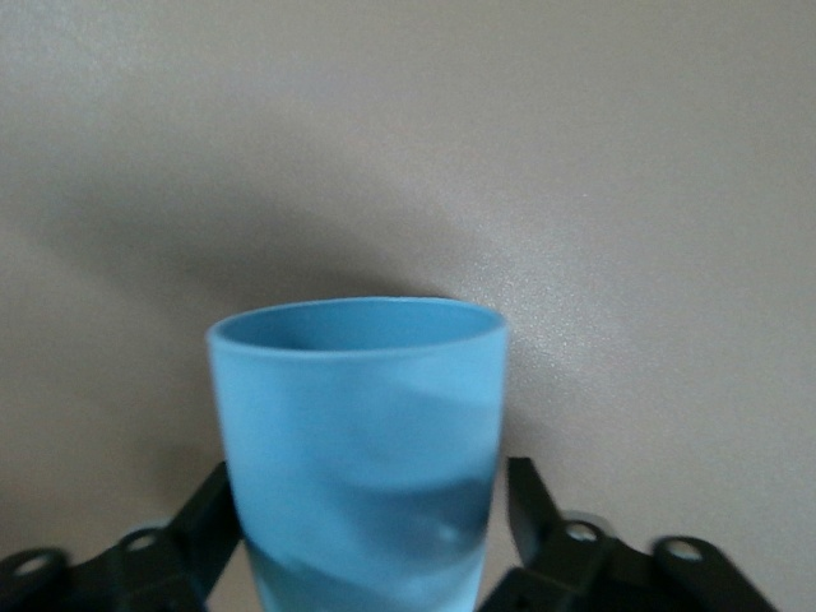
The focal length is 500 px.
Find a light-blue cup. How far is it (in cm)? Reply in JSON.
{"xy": [358, 402], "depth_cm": 10.7}
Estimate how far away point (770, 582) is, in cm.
18.2
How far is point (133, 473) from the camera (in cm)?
17.4
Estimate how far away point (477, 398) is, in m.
0.124
